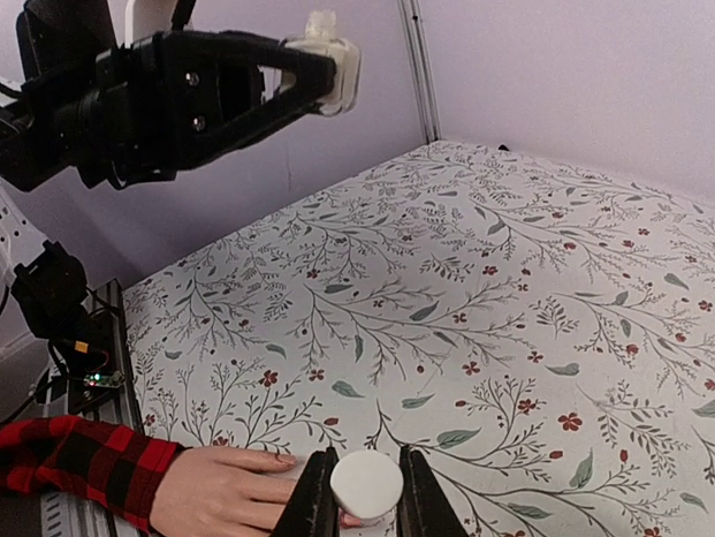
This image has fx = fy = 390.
### is the camera less than 10 centimetres away from the round white cap @ (366, 485)
Yes

### How far away does the surface at (696, 146) sit from the point where this was shot? I need it in centimeters.
39.6

### what depth is the surface at (443, 201) at
I need it in centimeters.
56.2

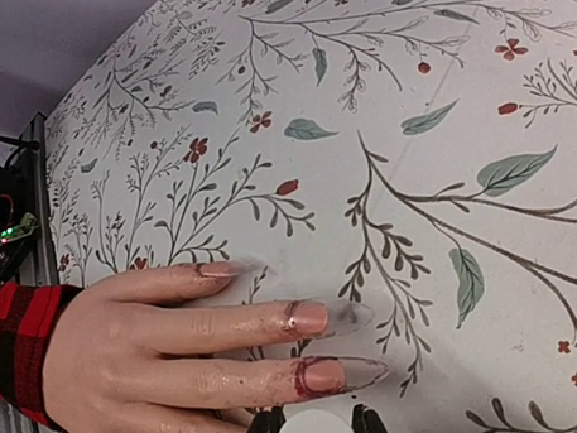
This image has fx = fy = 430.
### is the camera less than 5.9 centimetres away from the nails @ (312, 317)
No

### How far away does the surface at (378, 206) sit from the point where this was shot? I need it in centimeters.
16.2

### what depth is the surface at (561, 345) at
I need it in centimeters.
10.3

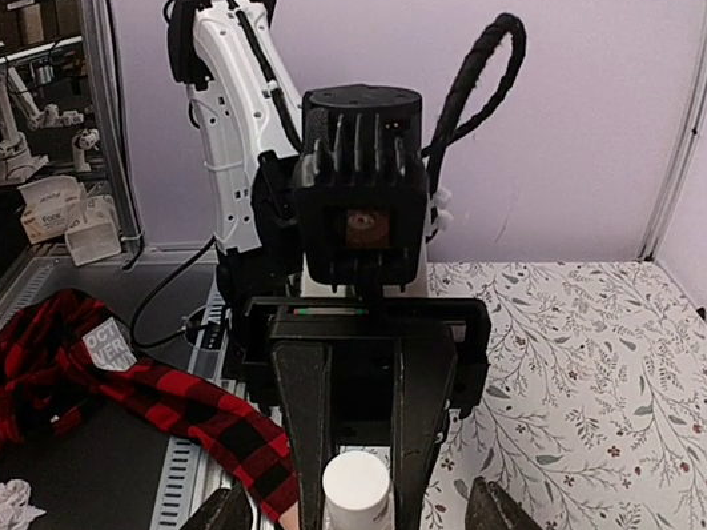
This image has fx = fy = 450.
### is the camera less than 100 centimetres away from the metal rail @ (181, 493)
Yes

### How far away does the surface at (193, 292) sit from the point where this was shot? I need it in centimeters.
67.6

### what depth is the plaid sleeve @ (181, 405) at
I need it in centimeters.
45.8

